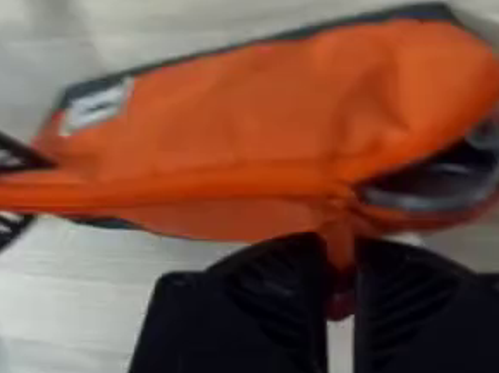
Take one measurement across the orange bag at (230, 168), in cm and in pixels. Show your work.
Actual size ≈ 16.6 cm
Endpoints: (46, 212), (498, 106)
Apparent size = √((498 − 46)² + (212 − 106)²) = 464 px
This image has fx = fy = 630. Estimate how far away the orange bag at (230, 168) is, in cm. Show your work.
Distance from the camera = focal length × actual size / apparent size = 630 × 16.6 / 464 = 22.5 cm
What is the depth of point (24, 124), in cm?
34.8
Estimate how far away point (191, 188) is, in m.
0.213
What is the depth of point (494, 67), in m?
0.210
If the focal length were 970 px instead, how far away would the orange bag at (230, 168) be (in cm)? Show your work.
Distance from the camera = focal length × actual size / apparent size = 970 × 16.6 / 464 = 34.7 cm
